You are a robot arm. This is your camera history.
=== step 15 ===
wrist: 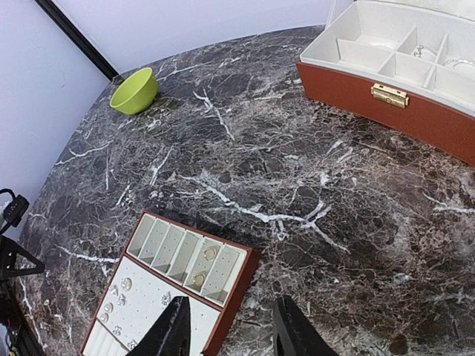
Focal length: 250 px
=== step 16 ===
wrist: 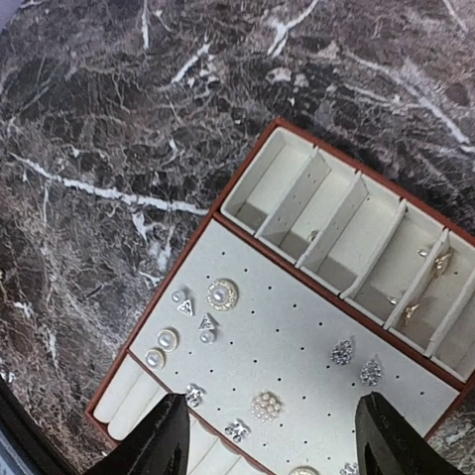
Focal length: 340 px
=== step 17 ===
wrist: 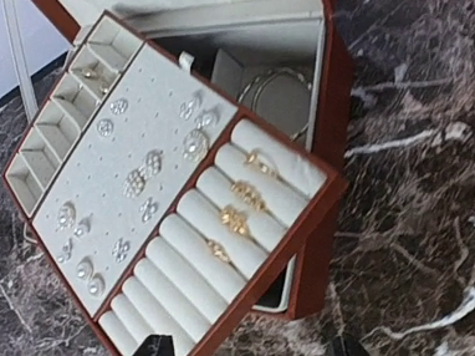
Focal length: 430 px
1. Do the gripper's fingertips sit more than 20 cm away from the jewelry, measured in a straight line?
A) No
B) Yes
A
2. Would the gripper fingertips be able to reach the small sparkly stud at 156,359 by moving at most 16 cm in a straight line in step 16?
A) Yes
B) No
A
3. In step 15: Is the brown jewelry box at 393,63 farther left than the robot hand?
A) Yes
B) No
B
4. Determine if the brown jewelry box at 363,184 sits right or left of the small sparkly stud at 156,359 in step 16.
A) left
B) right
B
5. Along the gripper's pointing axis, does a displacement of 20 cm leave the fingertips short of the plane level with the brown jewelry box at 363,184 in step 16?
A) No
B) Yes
A
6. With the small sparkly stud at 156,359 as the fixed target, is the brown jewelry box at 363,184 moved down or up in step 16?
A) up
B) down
B
